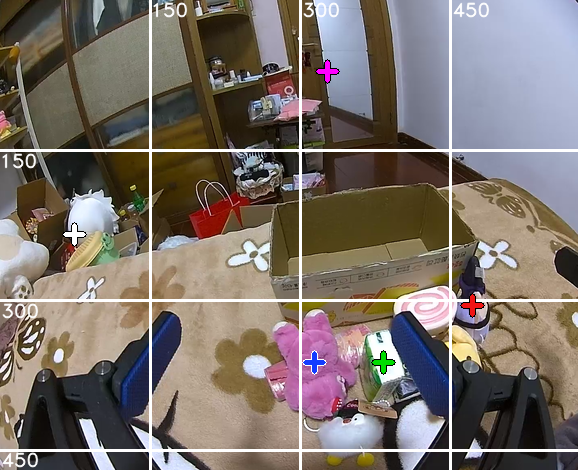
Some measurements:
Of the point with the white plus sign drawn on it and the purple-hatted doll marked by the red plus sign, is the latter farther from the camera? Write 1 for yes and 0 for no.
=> 0
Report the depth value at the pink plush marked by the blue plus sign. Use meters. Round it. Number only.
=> 0.21
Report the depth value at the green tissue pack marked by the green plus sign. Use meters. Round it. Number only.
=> 0.19
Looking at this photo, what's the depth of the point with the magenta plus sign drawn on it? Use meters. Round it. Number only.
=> 1.65
